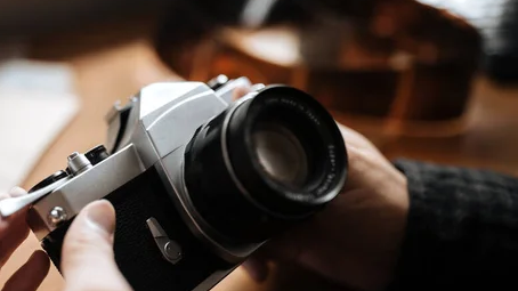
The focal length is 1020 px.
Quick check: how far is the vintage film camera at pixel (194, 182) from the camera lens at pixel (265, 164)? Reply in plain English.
Just about 1.1 inches.
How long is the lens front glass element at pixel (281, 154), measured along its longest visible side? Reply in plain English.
I'd put the lens front glass element at pixel (281, 154) at 1.1 inches.
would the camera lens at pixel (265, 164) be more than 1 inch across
Yep
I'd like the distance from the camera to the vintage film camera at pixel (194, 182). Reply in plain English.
Looks like 15.1 inches.
